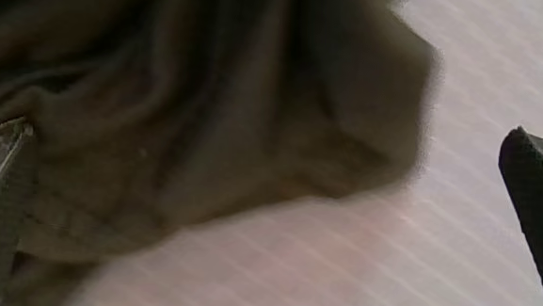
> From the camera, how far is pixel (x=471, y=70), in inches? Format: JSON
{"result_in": 6.7}
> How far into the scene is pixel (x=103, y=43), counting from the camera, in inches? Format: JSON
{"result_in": 5.4}
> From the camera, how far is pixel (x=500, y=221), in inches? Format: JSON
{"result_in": 7.0}
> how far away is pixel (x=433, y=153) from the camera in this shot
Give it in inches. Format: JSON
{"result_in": 6.7}
